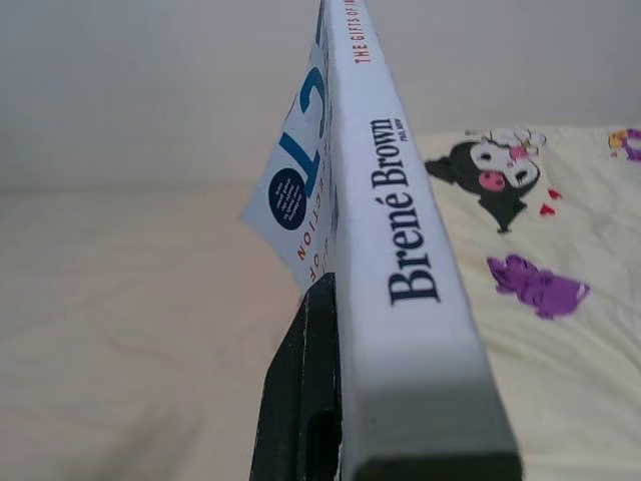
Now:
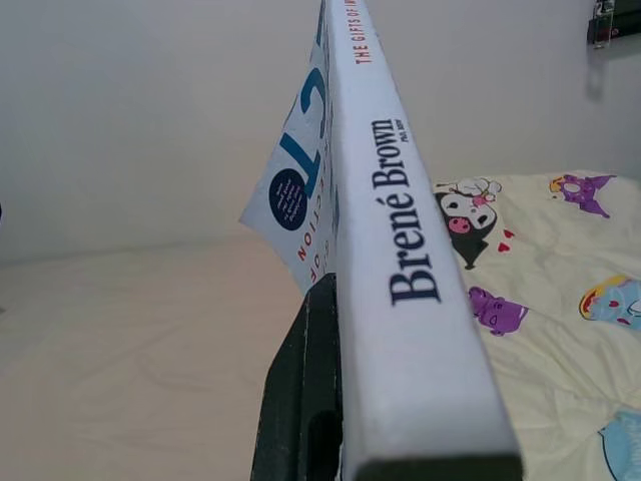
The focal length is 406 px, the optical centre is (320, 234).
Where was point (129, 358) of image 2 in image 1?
[78, 311]
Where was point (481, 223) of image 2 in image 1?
[519, 181]
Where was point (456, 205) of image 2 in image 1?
[489, 157]
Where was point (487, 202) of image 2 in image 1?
[528, 156]
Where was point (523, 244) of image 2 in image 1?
[572, 207]
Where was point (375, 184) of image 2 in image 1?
moved
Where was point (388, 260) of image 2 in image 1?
moved
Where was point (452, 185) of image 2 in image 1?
[485, 133]
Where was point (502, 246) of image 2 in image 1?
[545, 208]
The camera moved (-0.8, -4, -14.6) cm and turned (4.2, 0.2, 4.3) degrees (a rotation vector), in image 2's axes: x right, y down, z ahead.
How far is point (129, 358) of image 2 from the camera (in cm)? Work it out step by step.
In image 1: (78, 311)
Lens distortion: small
Without the rotation = (78, 311) rotated by (-4.2, -0.2, -4.3) degrees = (79, 361)
Shift in x = 79 − 129 = -50 px
Pixels from centre = 79 − 320 = -241 px
Depth = (focal length × move right − pixels from centre × move ahead) / shift = (406 × (-0.8) − (-241) × (-14.6)) / (-50) = (-324.8 − 3518.6) / (-50) = -3843.4 / (-50) = 76.9 cm
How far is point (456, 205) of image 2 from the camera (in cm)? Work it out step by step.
In image 1: (489, 157)
Lens distortion: small
Without the rotation = (489, 157) rotated by (-4.2, -0.2, -4.3) degrees = (480, 175)
Shift in y = 175 − 205 = -30 px
Pixels from centre = 175 − 234 = -59 px
Depth = (focal length × move down − pixels from centre × move ahead) / shift = (406 × (-4) − (-59) × (-14.6)) / (-30) = (-1624 − 861.4) / (-30) = -2485.4 / (-30) = 82.8 cm
